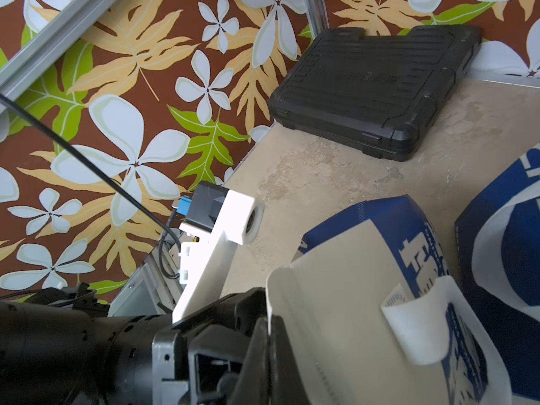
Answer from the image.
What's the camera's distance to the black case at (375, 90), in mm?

Seen from the camera, the black case at (375, 90) lies at a depth of 452 mm.

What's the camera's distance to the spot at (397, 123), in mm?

Seen from the camera, the spot at (397, 123) lies at a depth of 399 mm.

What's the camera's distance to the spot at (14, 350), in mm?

Seen from the camera, the spot at (14, 350) lies at a depth of 102 mm.

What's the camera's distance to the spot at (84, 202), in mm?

Seen from the camera, the spot at (84, 202) lies at a depth of 470 mm.

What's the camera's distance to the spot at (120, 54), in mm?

Seen from the camera, the spot at (120, 54) lies at a depth of 406 mm.

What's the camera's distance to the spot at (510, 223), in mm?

Seen from the camera, the spot at (510, 223) lies at a depth of 226 mm.

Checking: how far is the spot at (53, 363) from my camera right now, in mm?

The camera is separated from the spot at (53, 363) by 115 mm.

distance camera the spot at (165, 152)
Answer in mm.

The spot at (165, 152) is at a depth of 539 mm.

